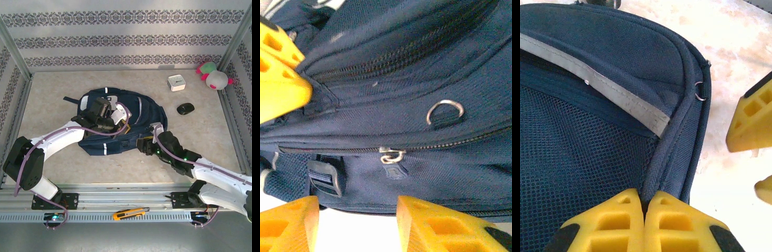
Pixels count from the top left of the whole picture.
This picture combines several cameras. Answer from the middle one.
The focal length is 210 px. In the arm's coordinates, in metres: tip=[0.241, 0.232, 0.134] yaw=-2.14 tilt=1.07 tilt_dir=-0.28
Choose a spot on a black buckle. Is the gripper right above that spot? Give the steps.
Black buckle: at (326, 178)
Where the gripper would land: (419, 229)
Error right in the picture ≈ -0.053 m
Error up in the picture ≈ 0.035 m
Picture right, in the arm's axes = (cos(yaw), sin(yaw)) = (cos(-2.14), sin(-2.14)) = (-0.539, -0.842)
Picture up, in the arm's axes = (-sin(yaw), cos(yaw)) = (0.842, -0.539)
Move = error right · picture right + error up · picture up = -0.053 · (-0.539, -0.842) + 0.035 · (0.842, -0.539) = (0.058, 0.026) m
Goal = tip + move = (0.241, 0.232) + (0.058, 0.026) = (0.299, 0.258) m
Distance to move = √(0.058² + 0.026²) = 0.064 m
Lined up (within 0.02 m)? 0.064 ≥ 0.02, so no
